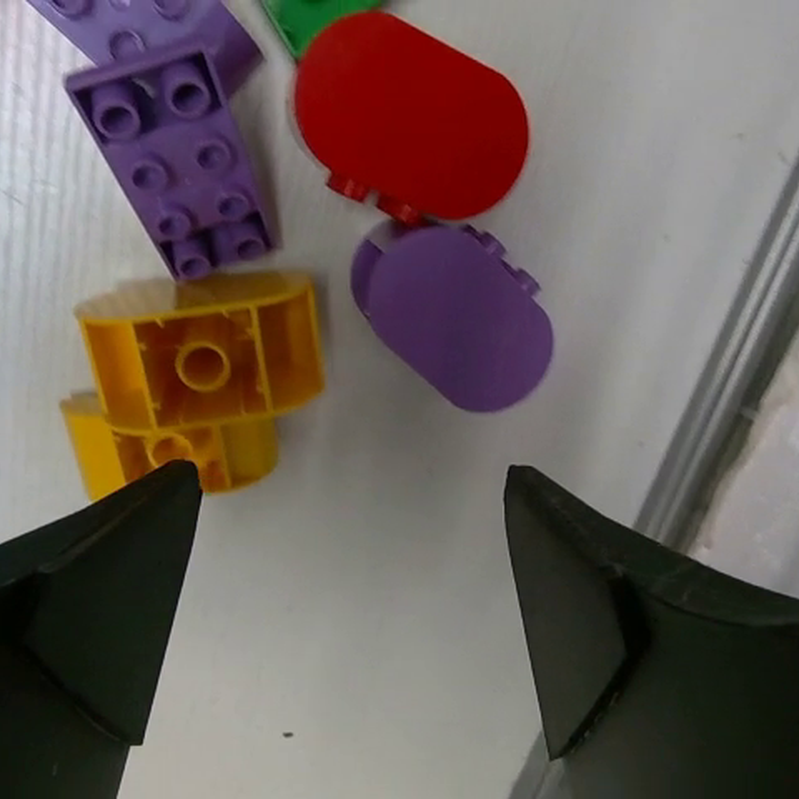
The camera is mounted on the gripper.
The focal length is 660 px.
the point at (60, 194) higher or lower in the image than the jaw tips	Higher
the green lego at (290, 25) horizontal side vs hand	Left
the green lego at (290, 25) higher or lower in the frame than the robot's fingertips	Higher
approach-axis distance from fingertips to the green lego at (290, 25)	4.0in
